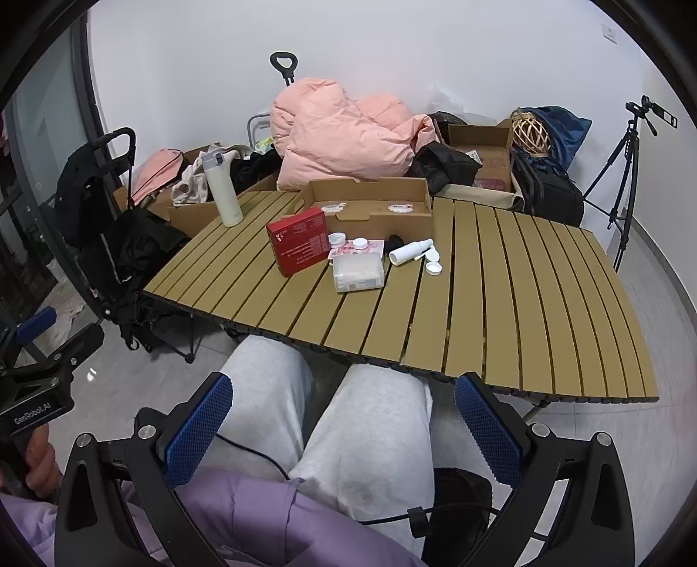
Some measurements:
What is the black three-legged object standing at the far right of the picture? A tripod.
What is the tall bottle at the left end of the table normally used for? It is normally used for holding and carrying drinks.
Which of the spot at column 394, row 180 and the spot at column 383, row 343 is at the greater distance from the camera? spot at column 394, row 180
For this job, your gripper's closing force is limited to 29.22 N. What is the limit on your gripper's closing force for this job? The closing force is limited to 29.22 N.
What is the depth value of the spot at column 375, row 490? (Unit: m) 0.222
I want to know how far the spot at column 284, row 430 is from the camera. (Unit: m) 0.331
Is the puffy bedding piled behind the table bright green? No, the puffy bedding behind the table is pink.
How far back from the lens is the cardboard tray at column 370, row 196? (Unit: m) 0.681
